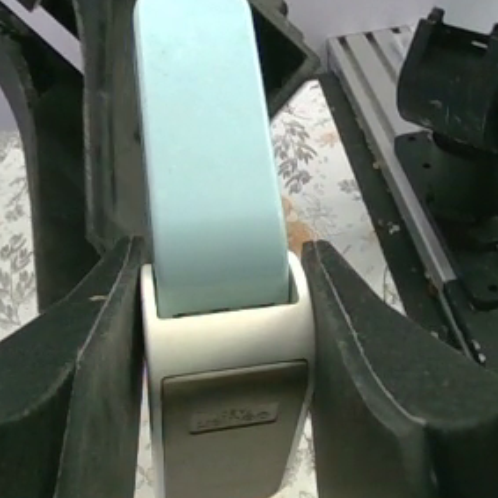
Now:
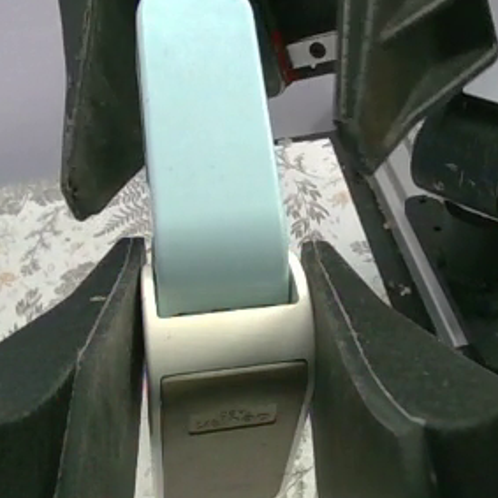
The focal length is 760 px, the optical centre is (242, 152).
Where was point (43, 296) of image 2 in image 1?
[28, 241]
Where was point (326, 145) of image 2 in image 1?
[314, 86]
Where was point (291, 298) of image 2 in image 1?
on the gripper
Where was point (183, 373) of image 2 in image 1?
on the gripper
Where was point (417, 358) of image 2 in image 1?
on the gripper
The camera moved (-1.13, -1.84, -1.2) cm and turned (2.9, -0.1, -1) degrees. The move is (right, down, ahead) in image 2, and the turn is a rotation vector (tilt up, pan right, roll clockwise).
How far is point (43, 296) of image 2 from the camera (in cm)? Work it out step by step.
Match in image 1: (28, 241)
Lens distortion: small
Corrected for the turn = (28, 241) rotated by (-2.9, 0.1, 1) degrees = (26, 276)
Disparity in y = 276 − 296 = -20 px
Pixels from centre = 276 − 152 = 124 px
Depth = (focal length × move down − pixels from centre × move ahead) ÷ disparity = (760 × (-1.84) − 124 × (-1.2)) ÷ (-20) = (-1398.4 − (-148.8)) ÷ (-20) = -1249.6 ÷ (-20) = 62.5 cm
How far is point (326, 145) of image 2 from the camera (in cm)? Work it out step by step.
Match in image 1: (314, 86)
Lens distortion: small
Corrected for the turn = (314, 86) rotated by (-2.9, 0.1, 1) degrees = (316, 126)
Disparity in y = 126 − 145 = -19 px
Pixels from centre = 126 − 152 = -26 px
Depth = (focal length × move down − pixels from centre × move ahead) ÷ disparity = (760 × (-1.84) − (-26) × (-1.2)) ÷ (-19) = (-1398.4 − 31.2) ÷ (-19) = -1429.6 ÷ (-19) = 75.2 cm
